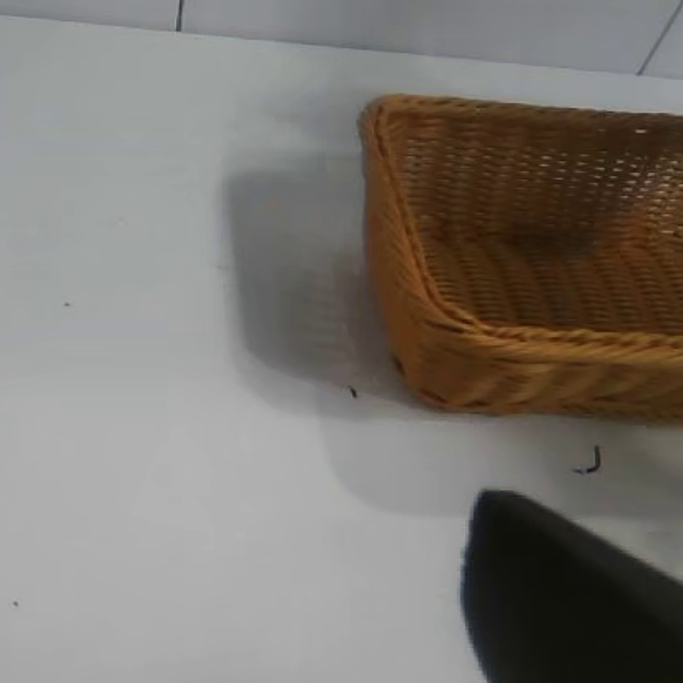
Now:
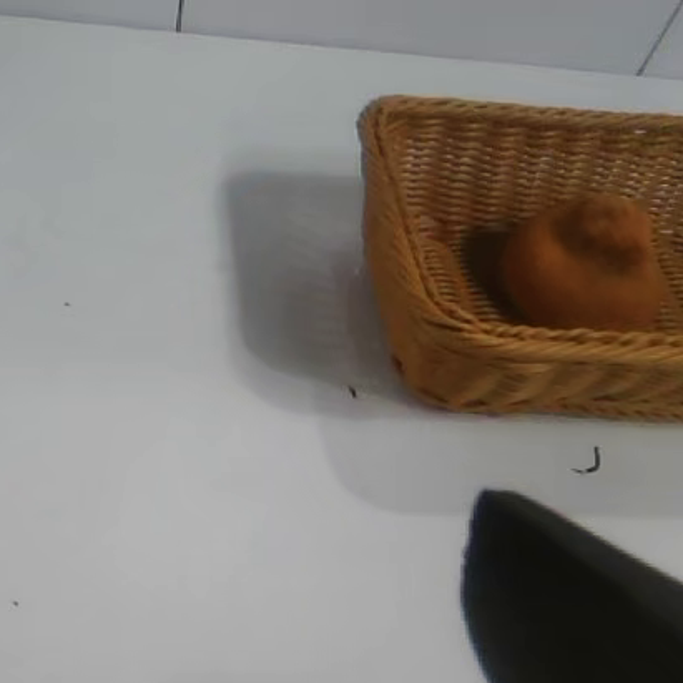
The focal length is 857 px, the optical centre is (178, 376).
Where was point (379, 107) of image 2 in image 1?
[380, 106]
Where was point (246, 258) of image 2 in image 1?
[247, 258]
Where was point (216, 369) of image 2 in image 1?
[217, 369]
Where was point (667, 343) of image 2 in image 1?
[668, 343]
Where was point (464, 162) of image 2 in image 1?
[465, 161]
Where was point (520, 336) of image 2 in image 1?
[521, 337]
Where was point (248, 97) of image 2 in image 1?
[249, 96]
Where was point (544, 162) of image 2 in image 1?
[545, 161]
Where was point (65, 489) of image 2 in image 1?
[65, 489]
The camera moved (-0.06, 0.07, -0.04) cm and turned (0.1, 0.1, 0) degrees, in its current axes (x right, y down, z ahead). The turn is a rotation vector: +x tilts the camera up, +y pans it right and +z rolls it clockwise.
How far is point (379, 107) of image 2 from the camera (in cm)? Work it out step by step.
Match in image 1: (380, 106)
Lens distortion: small
With the camera's turn undone = (380, 106) rotated by (-0.1, -0.1, 0) degrees = (378, 108)
Parallax in x = 378 - 379 = -1 px, too small to triangulate
Estimated depth ≈ 48.9 cm
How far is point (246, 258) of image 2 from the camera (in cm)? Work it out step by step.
Match in image 1: (247, 258)
Lens distortion: small
With the camera's turn undone = (247, 258) rotated by (-0.1, -0.1, 0) degrees = (245, 260)
Parallax in y = 260 - 258 = 2 px, too small to triangulate
Estimated depth ≈ 53.3 cm
